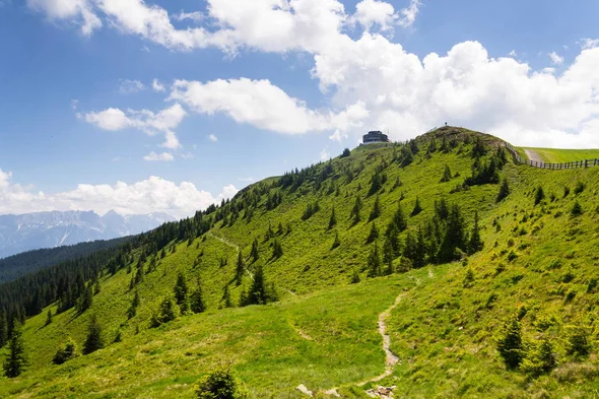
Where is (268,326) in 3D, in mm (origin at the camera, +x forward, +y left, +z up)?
(32491, 3163, -12977)

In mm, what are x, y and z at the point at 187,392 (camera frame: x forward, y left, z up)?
(18437, 6507, -11200)

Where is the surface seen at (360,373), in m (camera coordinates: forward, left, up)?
(20.17, -3.89, -11.01)

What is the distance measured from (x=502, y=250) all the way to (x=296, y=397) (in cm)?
2686

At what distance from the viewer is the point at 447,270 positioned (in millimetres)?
42605

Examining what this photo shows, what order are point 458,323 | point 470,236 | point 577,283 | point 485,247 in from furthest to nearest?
point 470,236
point 485,247
point 458,323
point 577,283

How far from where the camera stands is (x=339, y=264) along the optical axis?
7775cm

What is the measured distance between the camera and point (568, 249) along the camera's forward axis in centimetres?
2321

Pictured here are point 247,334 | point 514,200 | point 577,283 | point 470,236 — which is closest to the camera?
point 577,283

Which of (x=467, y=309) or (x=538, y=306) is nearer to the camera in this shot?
(x=538, y=306)

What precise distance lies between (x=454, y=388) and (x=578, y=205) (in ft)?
79.4

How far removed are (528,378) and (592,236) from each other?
1581cm

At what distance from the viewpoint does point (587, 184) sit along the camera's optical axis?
119ft

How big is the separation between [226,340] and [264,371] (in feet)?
28.7

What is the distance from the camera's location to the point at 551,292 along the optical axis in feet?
62.5

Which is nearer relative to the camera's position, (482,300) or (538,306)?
(538,306)

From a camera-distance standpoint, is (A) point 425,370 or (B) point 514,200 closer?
(A) point 425,370

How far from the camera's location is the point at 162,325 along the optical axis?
36.7 meters

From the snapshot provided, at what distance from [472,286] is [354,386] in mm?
15940

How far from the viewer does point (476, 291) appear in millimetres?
25732

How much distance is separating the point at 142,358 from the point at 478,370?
2559 cm

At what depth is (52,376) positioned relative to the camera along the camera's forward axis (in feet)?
86.4

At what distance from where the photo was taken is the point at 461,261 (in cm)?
4624
